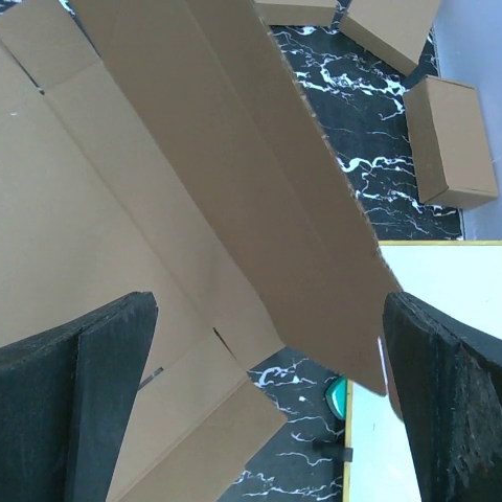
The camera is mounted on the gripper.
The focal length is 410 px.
Tell me the move, in the camera's own directions (left/right, up/down, forward/back), that brings the edge-on cardboard at 390,28 to where the box at 447,130 is. (Unit: centimeters) Roughly is fine.
right: 7 centimetres; down: 17 centimetres; back: 5 centimetres
Is the box at 447,130 skinnier than 4 centimetres? Reply YES or NO.
NO
